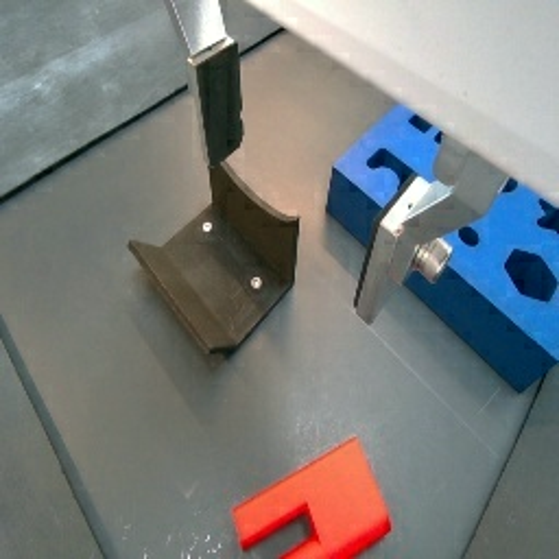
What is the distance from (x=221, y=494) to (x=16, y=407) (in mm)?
171

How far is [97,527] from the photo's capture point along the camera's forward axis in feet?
0.81

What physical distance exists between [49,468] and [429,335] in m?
0.33

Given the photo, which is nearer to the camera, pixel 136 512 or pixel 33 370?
pixel 136 512

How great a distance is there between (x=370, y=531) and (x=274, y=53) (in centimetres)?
50.7

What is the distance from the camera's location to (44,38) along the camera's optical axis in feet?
1.31

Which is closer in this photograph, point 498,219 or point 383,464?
point 383,464

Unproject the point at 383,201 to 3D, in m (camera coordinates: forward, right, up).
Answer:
(0.326, 0.106, 0.056)

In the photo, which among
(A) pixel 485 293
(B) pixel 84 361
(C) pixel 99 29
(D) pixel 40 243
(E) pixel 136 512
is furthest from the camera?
(C) pixel 99 29

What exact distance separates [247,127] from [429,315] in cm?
28.5

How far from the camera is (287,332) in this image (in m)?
0.32

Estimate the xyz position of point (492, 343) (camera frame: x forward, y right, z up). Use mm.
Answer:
(295, 192, -42)

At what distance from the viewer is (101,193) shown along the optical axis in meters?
0.40

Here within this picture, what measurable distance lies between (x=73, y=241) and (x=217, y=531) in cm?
26.9

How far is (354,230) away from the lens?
0.37 meters

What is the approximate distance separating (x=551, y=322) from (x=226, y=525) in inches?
11.08

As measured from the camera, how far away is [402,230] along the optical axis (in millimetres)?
106

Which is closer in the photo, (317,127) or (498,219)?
(498,219)

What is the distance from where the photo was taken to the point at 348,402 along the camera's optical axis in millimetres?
291

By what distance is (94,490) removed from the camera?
0.843 ft

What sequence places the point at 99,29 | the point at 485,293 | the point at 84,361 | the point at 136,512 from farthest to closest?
the point at 99,29
the point at 84,361
the point at 485,293
the point at 136,512

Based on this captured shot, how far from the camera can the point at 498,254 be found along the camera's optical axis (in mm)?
301

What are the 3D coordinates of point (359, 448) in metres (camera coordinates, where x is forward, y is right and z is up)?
(0.255, 0.065, -0.096)
